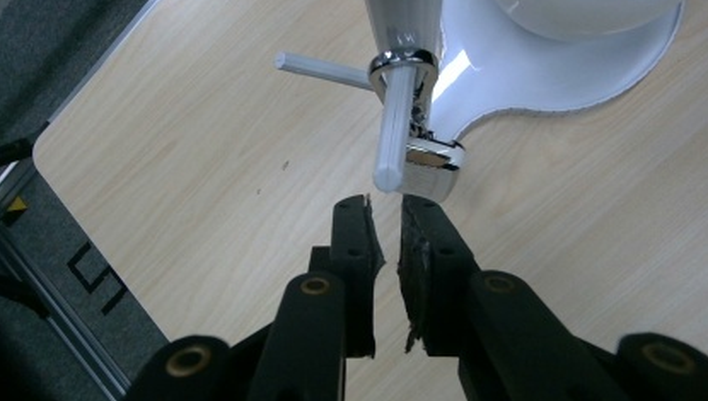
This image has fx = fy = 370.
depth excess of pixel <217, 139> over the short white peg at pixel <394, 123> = 10.1 inches.
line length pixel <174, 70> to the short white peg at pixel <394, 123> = 13.2 inches.
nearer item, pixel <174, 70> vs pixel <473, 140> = Pixel <473, 140>.
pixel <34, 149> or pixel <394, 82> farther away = Pixel <34, 149>.
